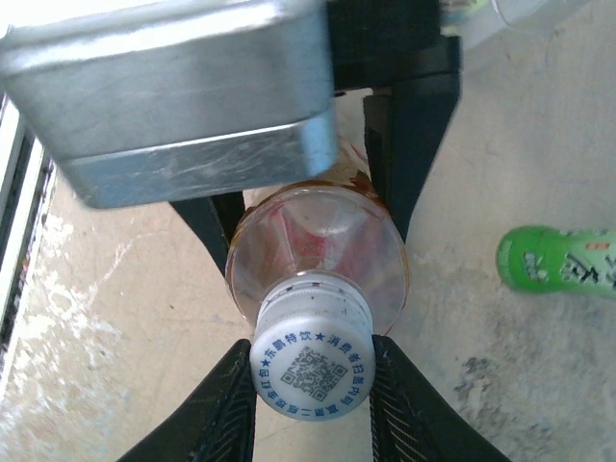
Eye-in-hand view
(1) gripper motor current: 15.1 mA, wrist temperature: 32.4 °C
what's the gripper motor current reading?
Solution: 15.1 mA
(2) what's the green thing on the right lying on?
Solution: it's lying on a worn, stained floor-like surface.
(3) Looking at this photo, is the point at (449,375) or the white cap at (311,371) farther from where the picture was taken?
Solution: point at (449,375)
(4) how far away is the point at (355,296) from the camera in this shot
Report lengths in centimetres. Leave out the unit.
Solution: 9.3
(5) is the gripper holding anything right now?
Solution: yes, it's holding a clear bottle with a white cap.
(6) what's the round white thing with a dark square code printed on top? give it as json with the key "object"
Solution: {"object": "bottle cap"}
